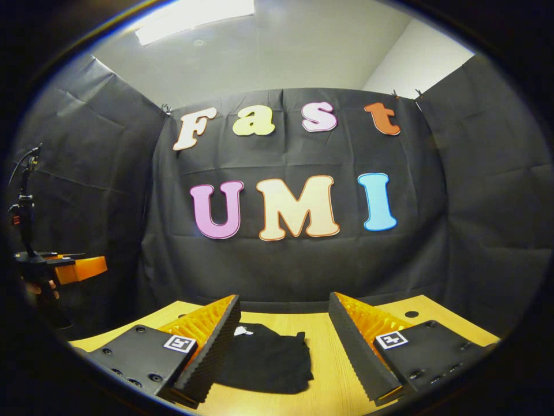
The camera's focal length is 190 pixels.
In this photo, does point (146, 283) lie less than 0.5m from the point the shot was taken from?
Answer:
no
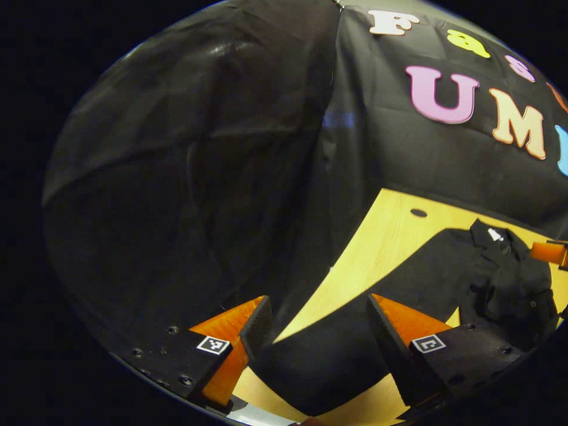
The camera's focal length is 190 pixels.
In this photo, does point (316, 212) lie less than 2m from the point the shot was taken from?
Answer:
yes
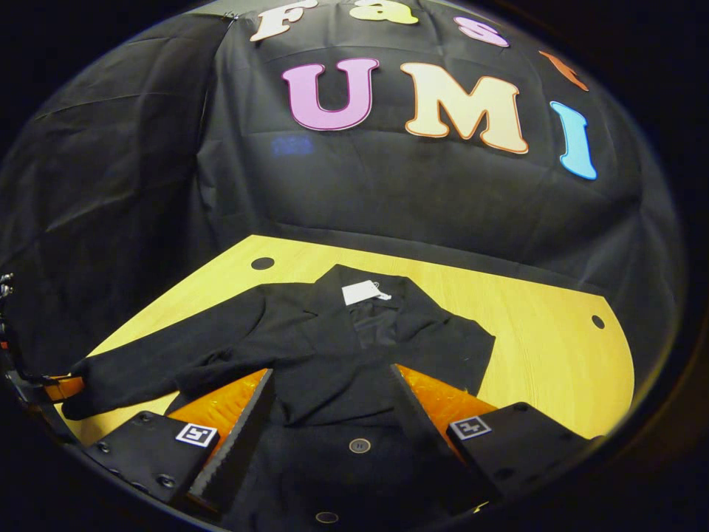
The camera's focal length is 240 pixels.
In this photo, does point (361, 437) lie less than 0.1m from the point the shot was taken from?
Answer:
no
